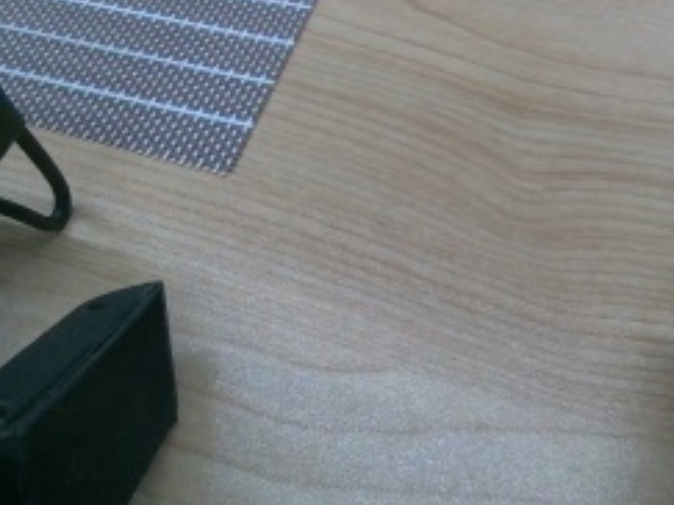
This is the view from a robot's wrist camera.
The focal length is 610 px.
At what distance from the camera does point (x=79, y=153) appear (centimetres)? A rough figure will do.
13 centimetres.
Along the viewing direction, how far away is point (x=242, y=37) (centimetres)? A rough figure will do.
14 centimetres.
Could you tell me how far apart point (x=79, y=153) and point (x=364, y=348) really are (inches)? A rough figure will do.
3 inches.
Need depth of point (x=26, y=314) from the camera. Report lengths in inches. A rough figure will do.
4 inches.
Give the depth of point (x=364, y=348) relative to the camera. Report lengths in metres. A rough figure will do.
0.10 metres.
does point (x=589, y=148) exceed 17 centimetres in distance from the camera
No.
